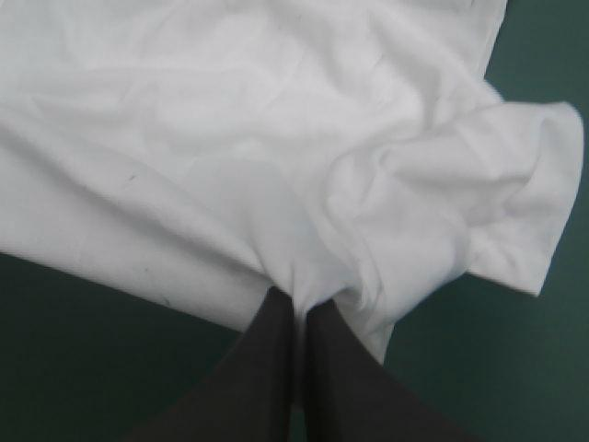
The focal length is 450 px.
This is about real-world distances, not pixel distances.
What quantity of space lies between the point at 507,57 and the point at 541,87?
2.3 cm

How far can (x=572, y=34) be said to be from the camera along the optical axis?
0.754 ft

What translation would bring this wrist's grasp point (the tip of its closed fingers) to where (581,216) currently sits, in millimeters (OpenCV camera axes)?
(139, -24, 102)

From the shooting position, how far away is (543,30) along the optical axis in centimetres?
23.4

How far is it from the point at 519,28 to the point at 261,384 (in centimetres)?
23.5

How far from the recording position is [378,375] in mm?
79

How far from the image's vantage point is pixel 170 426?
6.2 cm

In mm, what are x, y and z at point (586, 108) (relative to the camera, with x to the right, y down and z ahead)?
(144, -45, 225)

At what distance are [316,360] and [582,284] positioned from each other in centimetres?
19.2

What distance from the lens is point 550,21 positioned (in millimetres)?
233

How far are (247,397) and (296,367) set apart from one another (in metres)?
0.036

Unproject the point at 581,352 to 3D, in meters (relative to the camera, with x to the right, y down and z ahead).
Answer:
(0.137, 0.073, 0.219)

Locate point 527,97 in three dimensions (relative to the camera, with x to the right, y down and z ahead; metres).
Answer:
(0.118, -0.052, 0.231)

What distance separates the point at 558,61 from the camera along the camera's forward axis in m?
0.230

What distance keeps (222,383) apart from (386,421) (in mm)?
27

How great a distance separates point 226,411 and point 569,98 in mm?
232

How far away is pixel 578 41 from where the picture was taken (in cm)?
22.9

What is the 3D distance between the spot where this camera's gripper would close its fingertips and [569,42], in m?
0.206

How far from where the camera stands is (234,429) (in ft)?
0.200

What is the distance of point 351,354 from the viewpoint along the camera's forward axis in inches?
3.36
